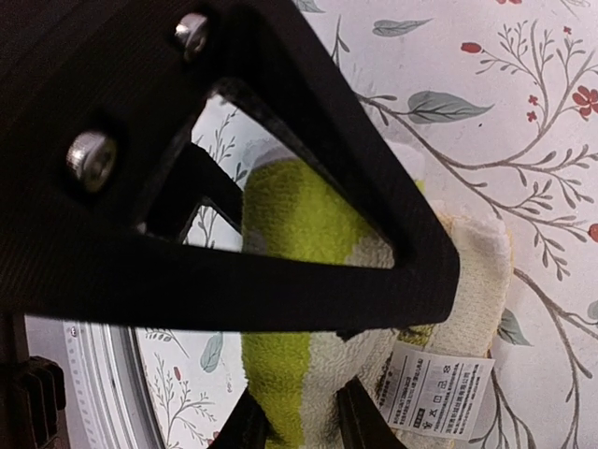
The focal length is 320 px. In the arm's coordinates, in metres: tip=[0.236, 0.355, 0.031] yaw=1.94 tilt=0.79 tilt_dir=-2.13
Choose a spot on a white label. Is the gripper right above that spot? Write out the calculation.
White label: pixel (433, 393)
Where the gripper would land: (337, 365)
Offset right in the picture ≈ 0.038 m
Offset up in the picture ≈ -0.005 m
Picture right, in the arm's axes = (cos(yaw), sin(yaw)) = (cos(1.94), sin(1.94)) = (-0.361, 0.933)
Picture up, in the arm's axes = (-sin(yaw), cos(yaw)) = (-0.933, -0.361)
Move = offset right × picture right + offset up × picture up = 0.038 × (-0.361, 0.933) + (-0.005) × (-0.933, -0.361) = (-0.009, 0.037) m
Target = tip + move = (0.236, 0.355) + (-0.009, 0.037) = (0.227, 0.392) m
Length of the move = √((-0.009)² + 0.037²) = 0.038 m
Lined up (within 0.02 m)? 0.038 ≥ 0.02, so no
